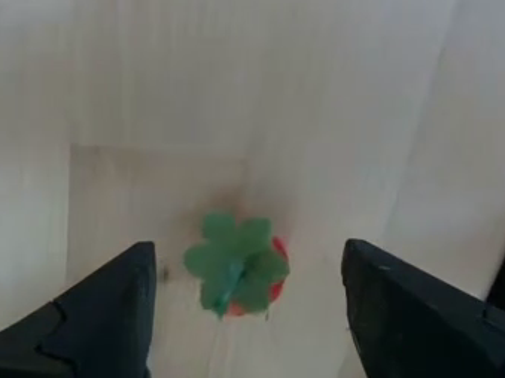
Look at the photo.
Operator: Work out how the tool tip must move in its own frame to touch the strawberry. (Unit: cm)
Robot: Right by 0.2 centimetres; down by 1.0 centimetres; forward by 1.7 centimetres
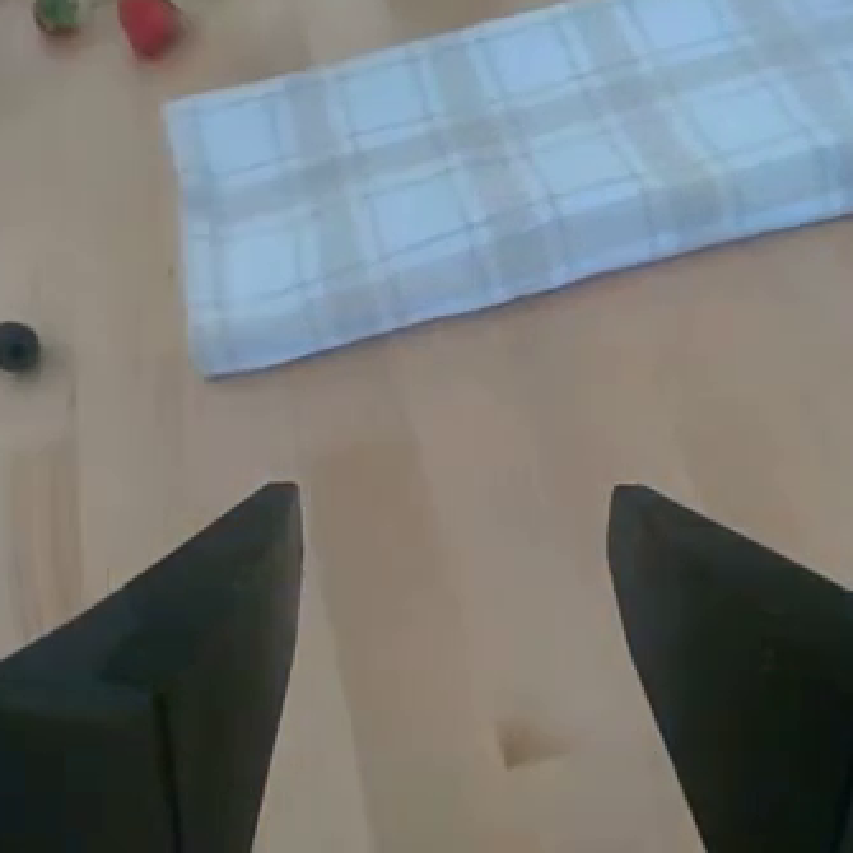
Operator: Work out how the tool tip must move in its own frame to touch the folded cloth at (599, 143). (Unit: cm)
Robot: Right by 8.1 centimetres; up by 3.2 centimetres; forward by 28.6 centimetres
